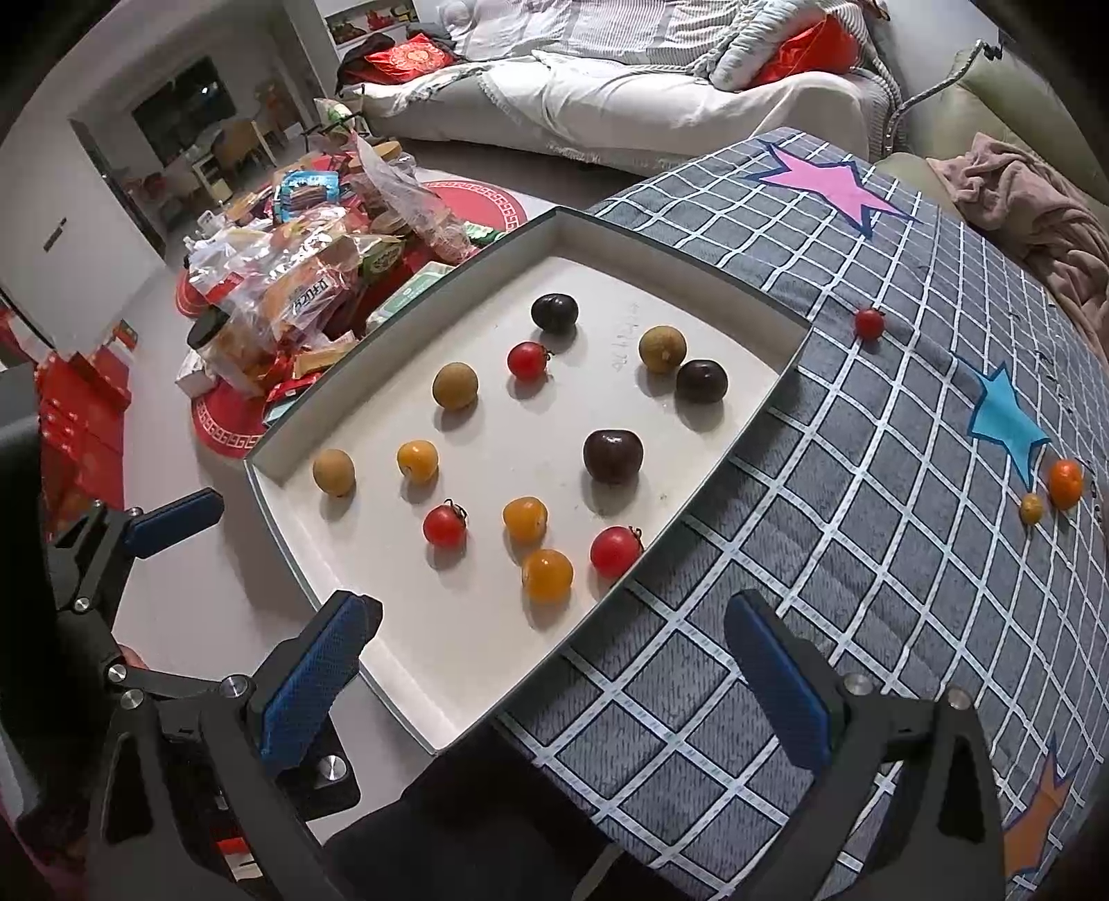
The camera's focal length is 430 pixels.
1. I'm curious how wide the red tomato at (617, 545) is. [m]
0.020 meters
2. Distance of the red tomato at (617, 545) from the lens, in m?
0.180 meters
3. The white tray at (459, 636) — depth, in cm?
19.0 centimeters
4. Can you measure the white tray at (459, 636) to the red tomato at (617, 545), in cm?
8.6 centimeters
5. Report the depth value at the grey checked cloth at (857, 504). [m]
0.185 meters
